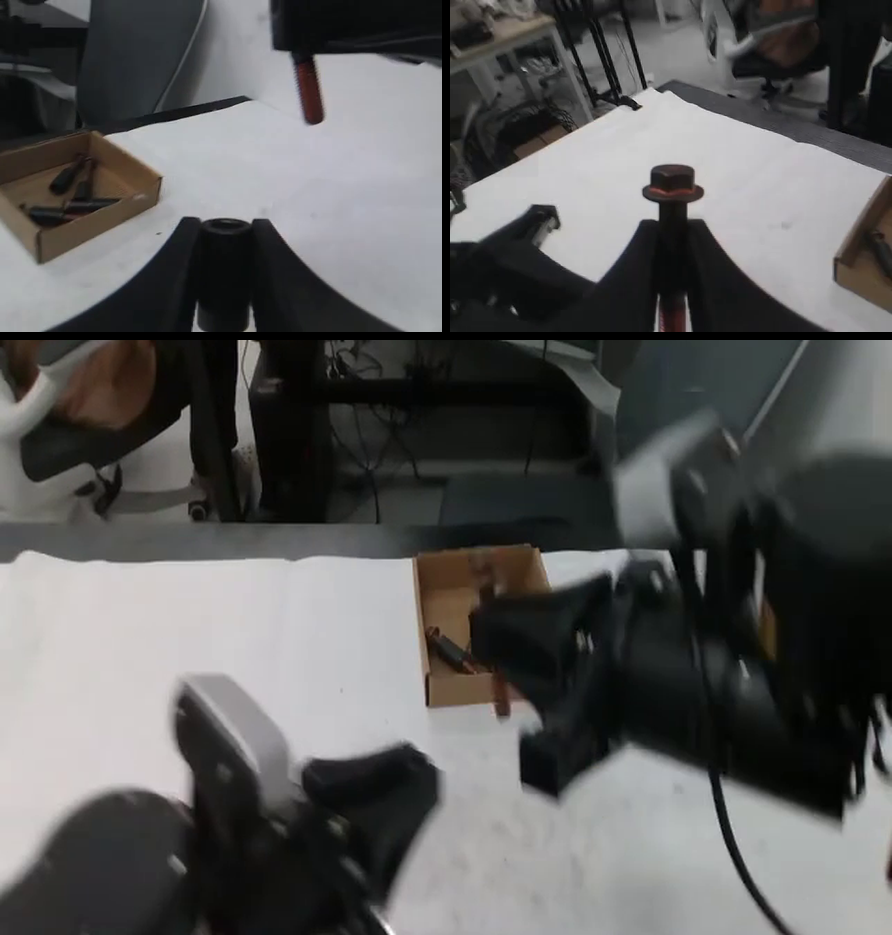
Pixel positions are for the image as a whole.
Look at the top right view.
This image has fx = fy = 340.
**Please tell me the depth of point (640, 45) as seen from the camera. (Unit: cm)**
That's 326.4cm.

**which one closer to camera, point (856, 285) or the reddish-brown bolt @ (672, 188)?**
the reddish-brown bolt @ (672, 188)

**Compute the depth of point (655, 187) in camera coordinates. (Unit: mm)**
Looks like 107mm.

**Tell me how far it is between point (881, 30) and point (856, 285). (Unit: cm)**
Roughly 117.5cm.

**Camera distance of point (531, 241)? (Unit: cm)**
20.2cm or so.

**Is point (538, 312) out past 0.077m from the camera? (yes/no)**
Yes

